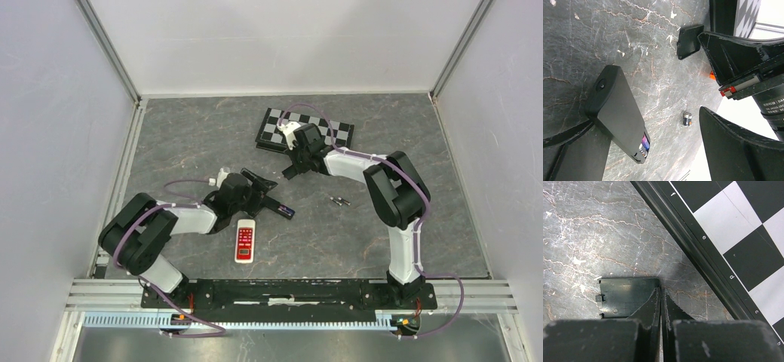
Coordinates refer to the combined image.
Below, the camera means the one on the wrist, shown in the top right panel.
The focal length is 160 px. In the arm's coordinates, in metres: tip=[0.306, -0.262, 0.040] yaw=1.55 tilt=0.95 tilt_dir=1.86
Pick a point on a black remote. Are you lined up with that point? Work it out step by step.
Black remote: pixel (616, 109)
Going straight down, the gripper lands at: (629, 97)
Error right in the picture ≈ -0.039 m
Error up in the picture ≈ 0.029 m (measured in the arm's xy plane; from this camera angle, the point appears below the landing spot)
Picture right, in the arm's axes = (cos(yaw), sin(yaw)) = (cos(1.55), sin(1.55)) = (0.021, 1.000)
Picture up, in the arm's axes = (-sin(yaw), cos(yaw)) = (-1.000, 0.021)
Move = error right × picture right + error up × picture up = -0.039 × (0.021, 1.000) + 0.029 × (-1.000, 0.021) = (-0.030, -0.038) m
Target = tip + move = (0.306, -0.262) + (-0.030, -0.038) = (0.276, -0.300) m
Distance to move = √((-0.030)² + (-0.038)²) = 0.048 m
Lined up (within 0.02 m)? 0.048 ≥ 0.02, so no
